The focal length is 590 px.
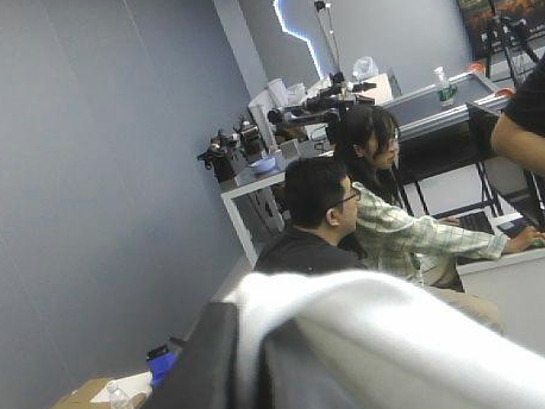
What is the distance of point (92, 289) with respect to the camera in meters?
3.049

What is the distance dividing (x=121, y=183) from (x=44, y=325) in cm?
111.6

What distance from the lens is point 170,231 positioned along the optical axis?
3.923 metres

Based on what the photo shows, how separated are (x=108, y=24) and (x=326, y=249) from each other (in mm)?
2857

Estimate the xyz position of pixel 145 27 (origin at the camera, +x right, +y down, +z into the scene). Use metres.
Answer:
(-0.970, -1.356, 4.443)

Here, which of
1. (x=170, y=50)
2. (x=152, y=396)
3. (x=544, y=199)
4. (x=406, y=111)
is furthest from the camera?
(x=170, y=50)

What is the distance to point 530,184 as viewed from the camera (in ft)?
7.100

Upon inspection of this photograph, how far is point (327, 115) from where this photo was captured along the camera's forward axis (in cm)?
288.4

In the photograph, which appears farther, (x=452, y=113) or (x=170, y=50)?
(x=170, y=50)

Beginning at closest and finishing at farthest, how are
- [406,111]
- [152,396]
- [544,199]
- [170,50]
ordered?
[152,396], [544,199], [406,111], [170,50]

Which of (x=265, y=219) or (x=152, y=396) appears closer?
(x=152, y=396)

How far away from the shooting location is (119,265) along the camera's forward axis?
3.317 meters

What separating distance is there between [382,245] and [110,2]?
283.8 centimetres

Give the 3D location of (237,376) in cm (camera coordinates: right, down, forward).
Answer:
(-0.6, 2.9, 9.9)

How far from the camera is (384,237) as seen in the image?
2211 mm

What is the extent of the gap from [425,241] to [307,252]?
573 millimetres

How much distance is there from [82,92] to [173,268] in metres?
1.248

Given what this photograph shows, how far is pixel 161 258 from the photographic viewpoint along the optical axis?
372.4 cm

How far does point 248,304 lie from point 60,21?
374.0 centimetres

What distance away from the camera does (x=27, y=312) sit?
261.1 cm

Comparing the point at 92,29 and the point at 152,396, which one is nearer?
the point at 152,396

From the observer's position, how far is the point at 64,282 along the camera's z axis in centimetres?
287.6

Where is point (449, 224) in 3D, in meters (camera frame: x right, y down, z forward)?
(0.645, 0.071, 2.196)
